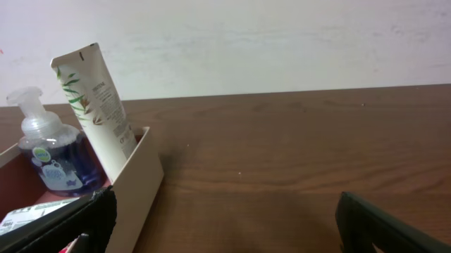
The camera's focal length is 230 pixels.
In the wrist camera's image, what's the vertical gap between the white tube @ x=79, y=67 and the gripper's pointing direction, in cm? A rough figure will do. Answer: 3 centimeters up
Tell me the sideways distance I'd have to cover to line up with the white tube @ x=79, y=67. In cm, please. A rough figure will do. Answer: 14 centimeters left
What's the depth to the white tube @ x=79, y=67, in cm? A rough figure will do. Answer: ~23 centimeters
